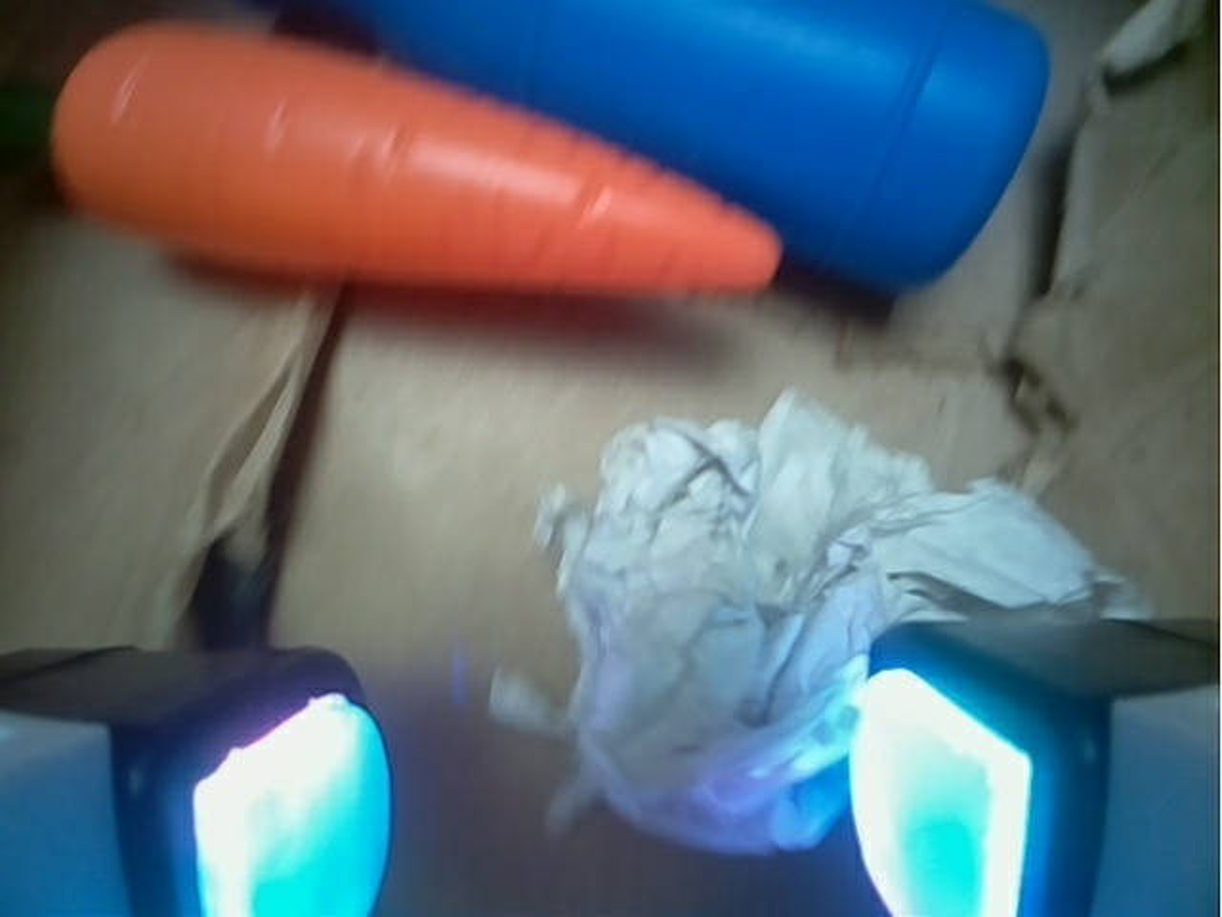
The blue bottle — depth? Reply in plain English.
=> The camera is 2.5 inches from the blue bottle.
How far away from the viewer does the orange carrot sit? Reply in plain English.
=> Estimated at 2.7 inches.
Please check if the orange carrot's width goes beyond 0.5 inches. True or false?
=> True
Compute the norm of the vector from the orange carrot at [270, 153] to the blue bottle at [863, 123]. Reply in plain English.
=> It's about 2.6 inches.
